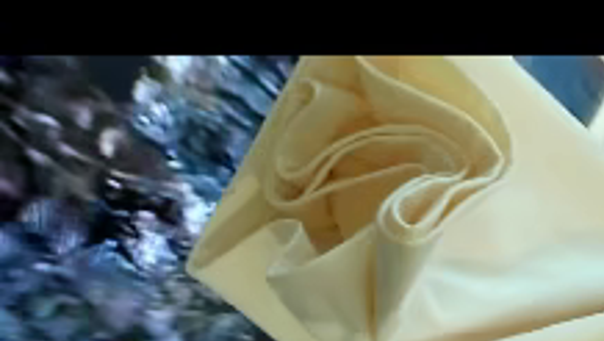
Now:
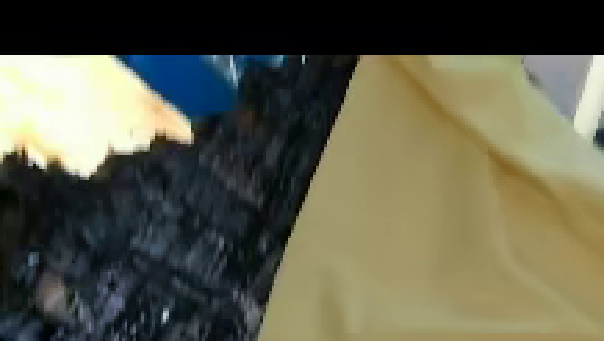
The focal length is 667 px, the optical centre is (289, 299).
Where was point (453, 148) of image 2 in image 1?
out of view
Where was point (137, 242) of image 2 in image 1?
out of view
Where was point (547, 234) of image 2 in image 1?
out of view
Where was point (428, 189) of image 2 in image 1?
out of view
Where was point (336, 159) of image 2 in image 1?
out of view
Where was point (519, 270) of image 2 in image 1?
out of view
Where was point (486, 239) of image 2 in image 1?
out of view
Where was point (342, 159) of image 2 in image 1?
out of view
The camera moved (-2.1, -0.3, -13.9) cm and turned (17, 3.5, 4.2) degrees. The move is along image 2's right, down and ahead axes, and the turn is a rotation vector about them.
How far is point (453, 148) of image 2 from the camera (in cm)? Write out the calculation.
Match in image 1: out of view, so can't triangulate
Depth ≈ 43.0 cm
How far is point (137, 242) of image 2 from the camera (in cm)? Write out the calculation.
Match in image 1: out of view, so can't triangulate
Depth ≈ 34.0 cm
